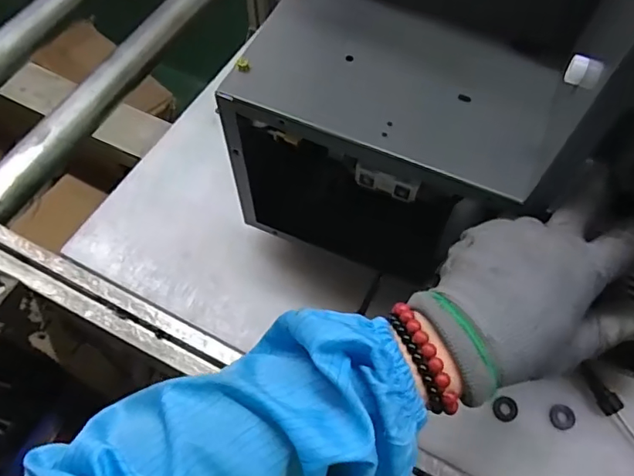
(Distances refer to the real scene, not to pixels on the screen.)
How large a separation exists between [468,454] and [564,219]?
256 mm

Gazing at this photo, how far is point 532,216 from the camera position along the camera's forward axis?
32.5 cm

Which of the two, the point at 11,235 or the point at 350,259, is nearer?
the point at 350,259

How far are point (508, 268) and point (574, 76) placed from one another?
0.116 meters

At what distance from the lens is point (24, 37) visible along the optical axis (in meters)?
0.728

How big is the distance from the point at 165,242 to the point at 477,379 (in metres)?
0.374

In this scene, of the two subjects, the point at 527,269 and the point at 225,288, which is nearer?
the point at 527,269

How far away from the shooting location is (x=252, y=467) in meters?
0.268

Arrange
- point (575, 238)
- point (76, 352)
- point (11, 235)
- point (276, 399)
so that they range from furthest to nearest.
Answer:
point (76, 352)
point (11, 235)
point (575, 238)
point (276, 399)

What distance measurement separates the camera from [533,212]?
0.324m

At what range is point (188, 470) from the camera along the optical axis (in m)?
0.258

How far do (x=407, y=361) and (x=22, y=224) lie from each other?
1035mm

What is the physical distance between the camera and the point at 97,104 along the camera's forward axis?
2.221 feet

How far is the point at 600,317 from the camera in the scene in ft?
1.012

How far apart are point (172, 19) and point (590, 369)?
66.1 cm

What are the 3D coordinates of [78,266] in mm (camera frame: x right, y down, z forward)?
(-234, 28, 540)

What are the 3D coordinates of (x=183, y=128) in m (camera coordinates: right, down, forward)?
(-0.152, -0.125, 0.622)

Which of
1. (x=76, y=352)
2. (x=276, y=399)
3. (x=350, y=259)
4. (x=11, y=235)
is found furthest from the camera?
(x=76, y=352)

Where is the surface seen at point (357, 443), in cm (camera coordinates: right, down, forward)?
(2.0, 9.9, 25.6)

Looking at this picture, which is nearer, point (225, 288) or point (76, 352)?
point (225, 288)

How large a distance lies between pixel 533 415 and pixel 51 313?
1.611 ft

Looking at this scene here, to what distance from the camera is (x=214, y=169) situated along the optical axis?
1.926 ft

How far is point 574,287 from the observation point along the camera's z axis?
0.288 m
